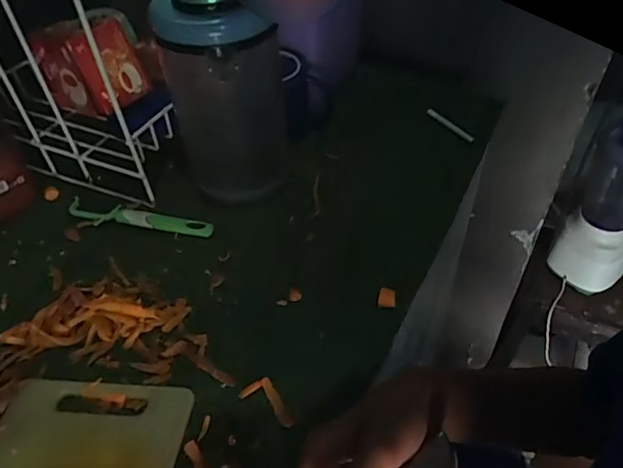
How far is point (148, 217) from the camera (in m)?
0.573
